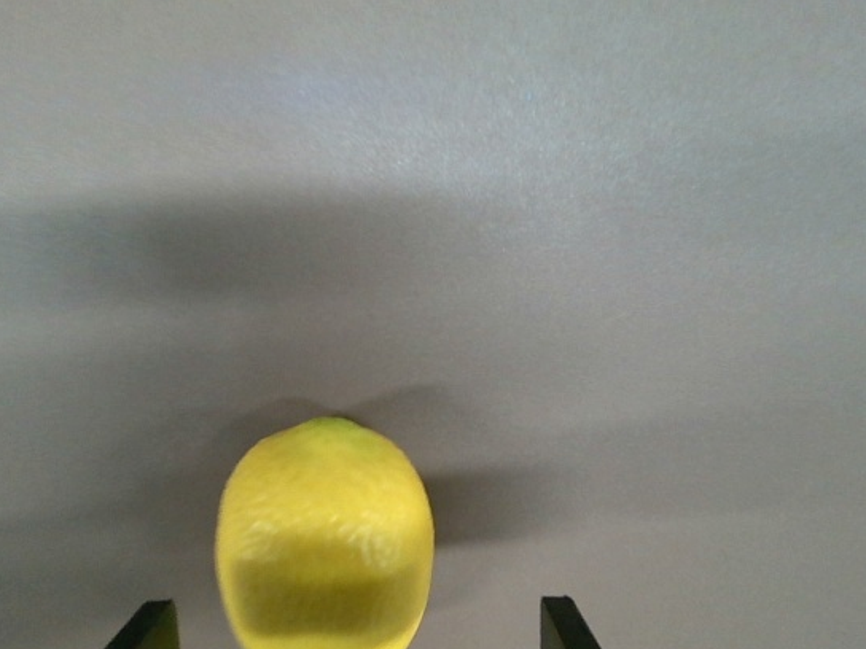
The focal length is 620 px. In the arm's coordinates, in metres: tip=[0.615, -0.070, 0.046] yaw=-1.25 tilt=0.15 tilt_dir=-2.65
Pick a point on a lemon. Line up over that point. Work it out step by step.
Lemon: pixel (327, 552)
Where the gripper would land: (361, 606)
Error right in the picture ≈ -0.007 m
Error up in the picture ≈ 0.022 m
Picture right, in the arm's axes = (cos(yaw), sin(yaw)) = (cos(-1.25), sin(-1.25)) = (0.315, -0.949)
Picture up, in the arm's axes = (-sin(yaw), cos(yaw)) = (0.949, 0.315)
Move = error right · picture right + error up · picture up = -0.007 · (0.315, -0.949) + 0.022 · (0.949, 0.315) = (0.019, 0.014) m
Target = tip + move = (0.615, -0.070) + (0.019, 0.014) = (0.634, -0.056) m
Length of the move = √(0.019² + 0.014²) = 0.024 m
Already lined up (within 0.02 m)? 0.024 ≥ 0.02, so no
